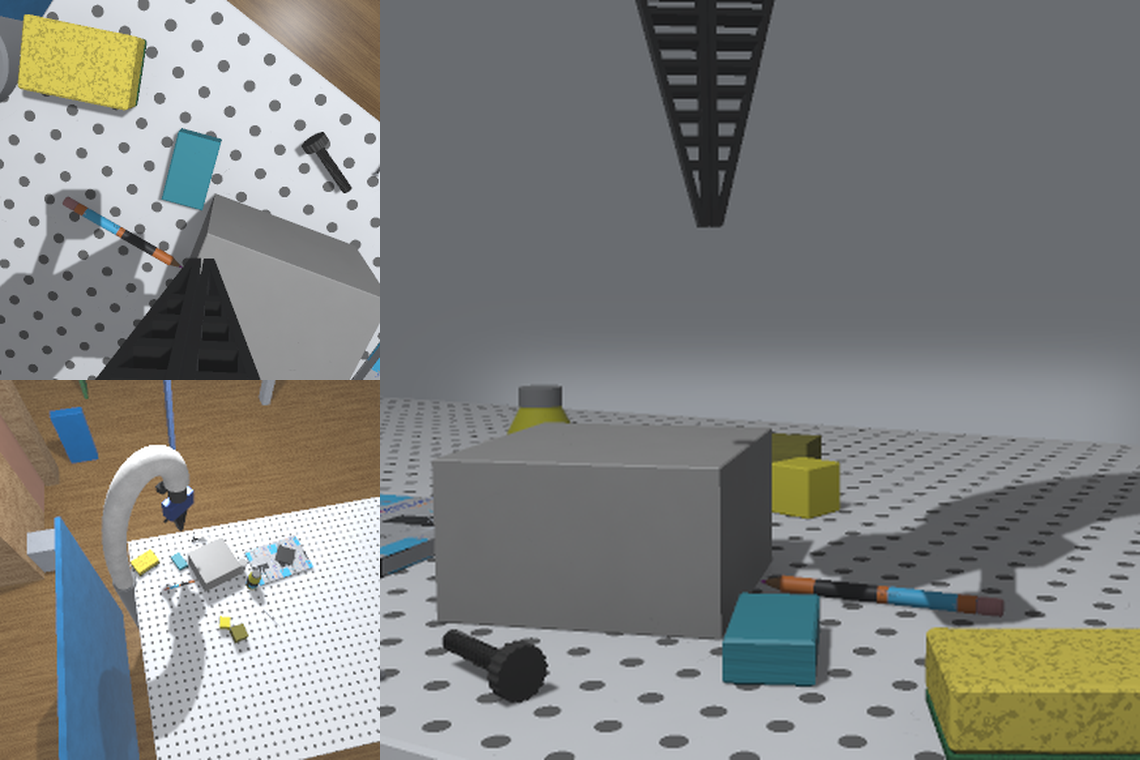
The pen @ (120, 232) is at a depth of 14in.
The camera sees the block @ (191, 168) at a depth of 12in.
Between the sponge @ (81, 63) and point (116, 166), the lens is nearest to the sponge @ (81, 63).
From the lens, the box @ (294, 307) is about 11in away.
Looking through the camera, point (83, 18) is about 12in away.
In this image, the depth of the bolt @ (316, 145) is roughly 11in.
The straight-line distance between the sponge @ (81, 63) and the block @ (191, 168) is 5in.
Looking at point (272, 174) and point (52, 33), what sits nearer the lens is point (52, 33).
